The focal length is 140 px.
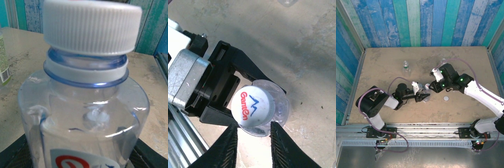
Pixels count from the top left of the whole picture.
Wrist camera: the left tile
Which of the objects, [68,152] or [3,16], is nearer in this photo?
[68,152]

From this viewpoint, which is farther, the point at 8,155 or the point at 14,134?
the point at 14,134

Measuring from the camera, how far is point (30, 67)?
366 millimetres

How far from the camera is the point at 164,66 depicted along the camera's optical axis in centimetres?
50.5

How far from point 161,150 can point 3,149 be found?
0.233 meters

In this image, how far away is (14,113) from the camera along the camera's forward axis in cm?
23.3

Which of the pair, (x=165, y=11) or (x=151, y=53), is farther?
(x=151, y=53)

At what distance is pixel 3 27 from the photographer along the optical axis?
659 mm

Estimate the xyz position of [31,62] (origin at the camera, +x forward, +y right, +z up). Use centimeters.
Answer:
(39.1, -15.3, 6.2)

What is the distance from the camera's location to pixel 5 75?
0.801 ft

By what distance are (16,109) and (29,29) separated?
0.612 meters

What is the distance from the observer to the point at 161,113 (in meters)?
0.286

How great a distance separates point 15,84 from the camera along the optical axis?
299 mm

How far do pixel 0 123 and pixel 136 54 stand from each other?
1.714 ft

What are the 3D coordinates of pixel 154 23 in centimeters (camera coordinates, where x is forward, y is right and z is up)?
(56.2, 28.4, 24.6)

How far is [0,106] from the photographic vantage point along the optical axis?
24.2cm

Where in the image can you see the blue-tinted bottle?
(83, 115)

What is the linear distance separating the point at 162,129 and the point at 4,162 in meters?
0.268
